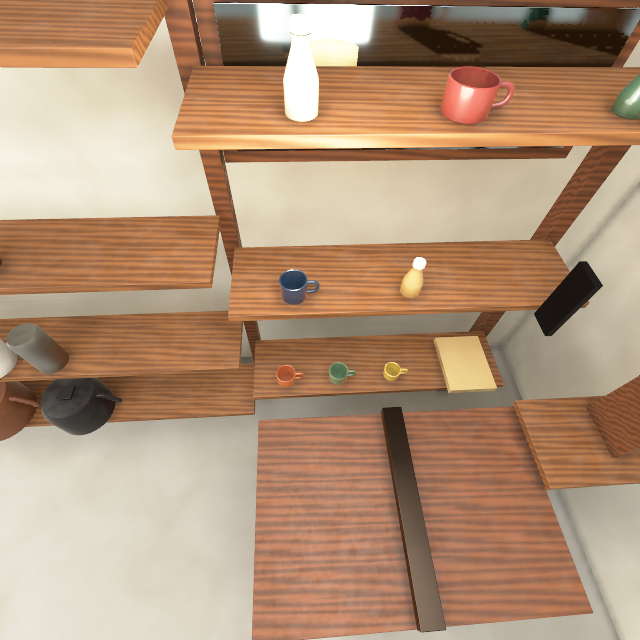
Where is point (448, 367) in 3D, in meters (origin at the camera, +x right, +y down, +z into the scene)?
(0.555, 0.205, 1.565)

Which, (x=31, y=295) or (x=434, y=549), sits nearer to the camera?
(x=434, y=549)

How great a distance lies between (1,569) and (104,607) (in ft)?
1.80

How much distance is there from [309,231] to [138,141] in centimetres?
69.3

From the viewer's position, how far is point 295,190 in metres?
1.38

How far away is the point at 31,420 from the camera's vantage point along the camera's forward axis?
1.62 metres

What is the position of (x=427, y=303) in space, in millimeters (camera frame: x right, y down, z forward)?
(319, -49, 1076)

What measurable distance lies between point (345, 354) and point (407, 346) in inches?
11.48

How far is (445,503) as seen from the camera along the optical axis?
1187mm

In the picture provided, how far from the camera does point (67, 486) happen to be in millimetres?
1930

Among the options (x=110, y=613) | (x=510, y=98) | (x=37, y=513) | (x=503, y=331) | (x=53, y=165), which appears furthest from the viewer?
(x=503, y=331)

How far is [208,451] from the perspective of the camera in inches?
80.79

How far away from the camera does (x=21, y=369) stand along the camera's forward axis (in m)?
1.28

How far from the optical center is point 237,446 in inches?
81.58

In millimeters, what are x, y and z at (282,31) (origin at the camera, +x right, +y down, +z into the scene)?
(-76, -587, 736)

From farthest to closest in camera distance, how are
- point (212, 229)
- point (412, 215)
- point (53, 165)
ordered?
point (412, 215) → point (53, 165) → point (212, 229)

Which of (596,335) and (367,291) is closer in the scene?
(367,291)

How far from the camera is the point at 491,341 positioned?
2.45 m

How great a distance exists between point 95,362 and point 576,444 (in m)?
1.72

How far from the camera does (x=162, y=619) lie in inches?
64.16

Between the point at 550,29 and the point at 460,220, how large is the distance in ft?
2.71

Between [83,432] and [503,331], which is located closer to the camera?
[83,432]

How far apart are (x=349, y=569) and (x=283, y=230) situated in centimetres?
124.0
